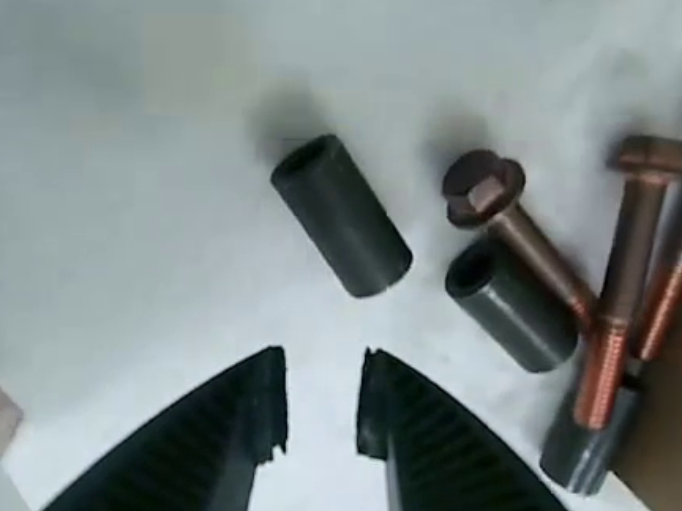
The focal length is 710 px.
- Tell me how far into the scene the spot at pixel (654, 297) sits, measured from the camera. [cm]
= 21.3
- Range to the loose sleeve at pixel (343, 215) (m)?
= 0.161
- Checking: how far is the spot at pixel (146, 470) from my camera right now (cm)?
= 9.6
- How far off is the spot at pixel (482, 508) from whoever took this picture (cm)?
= 9.0
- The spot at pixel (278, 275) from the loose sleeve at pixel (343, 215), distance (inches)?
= 1.2
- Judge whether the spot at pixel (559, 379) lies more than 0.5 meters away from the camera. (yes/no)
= No
